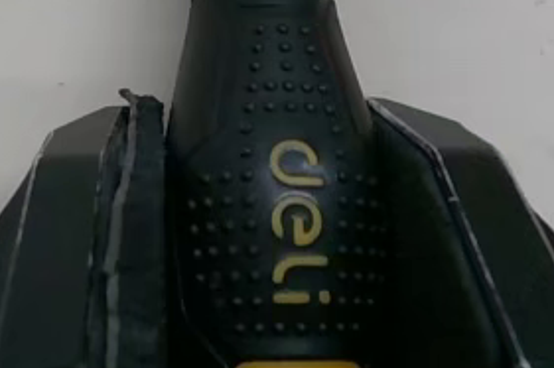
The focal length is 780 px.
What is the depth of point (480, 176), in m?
0.069
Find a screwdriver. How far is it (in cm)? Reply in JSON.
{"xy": [277, 211], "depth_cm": 7.5}
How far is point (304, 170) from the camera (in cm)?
7.6
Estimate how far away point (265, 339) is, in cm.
7.3
